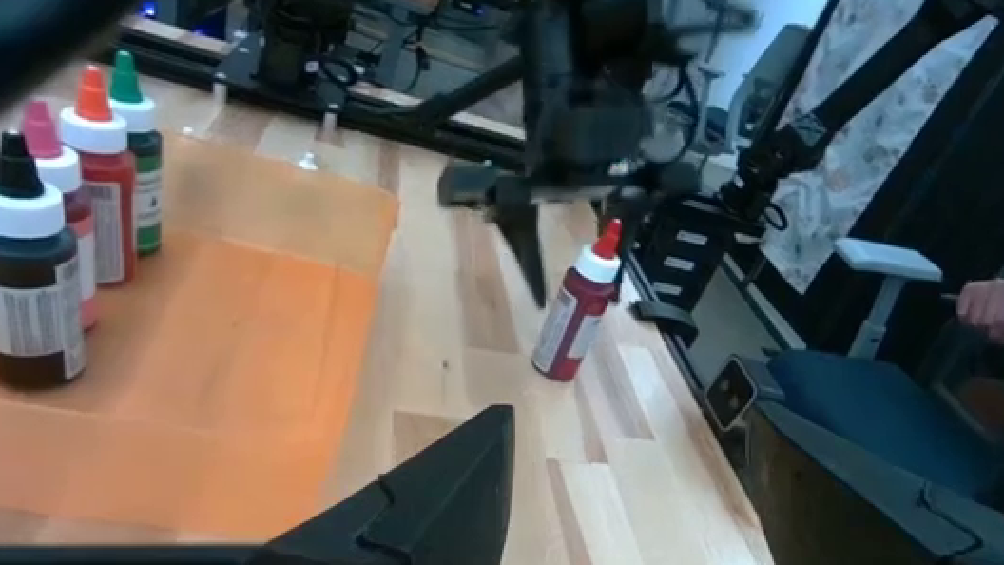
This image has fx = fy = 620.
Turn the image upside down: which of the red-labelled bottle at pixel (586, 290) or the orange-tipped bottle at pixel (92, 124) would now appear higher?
the red-labelled bottle

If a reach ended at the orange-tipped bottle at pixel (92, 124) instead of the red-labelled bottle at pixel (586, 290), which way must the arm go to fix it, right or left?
right

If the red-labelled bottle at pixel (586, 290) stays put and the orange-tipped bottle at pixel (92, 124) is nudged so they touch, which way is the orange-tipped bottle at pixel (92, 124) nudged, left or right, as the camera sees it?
right

